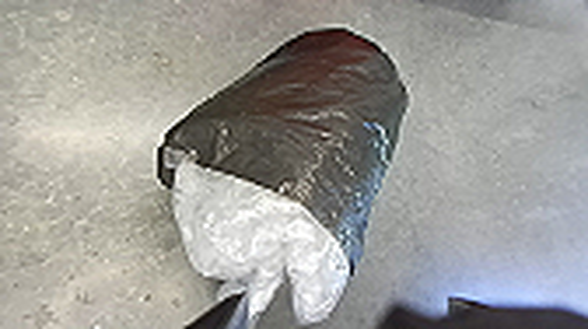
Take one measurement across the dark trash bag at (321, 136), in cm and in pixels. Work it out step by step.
Real size ≈ 21.9 cm
Edge pixels: (218, 91), (385, 165)
Size in pixels = sqrt((385 - 218)^2 + (165 - 91)^2) = 183 px
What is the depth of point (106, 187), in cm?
47.6
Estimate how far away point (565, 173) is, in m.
0.947
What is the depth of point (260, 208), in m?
0.292
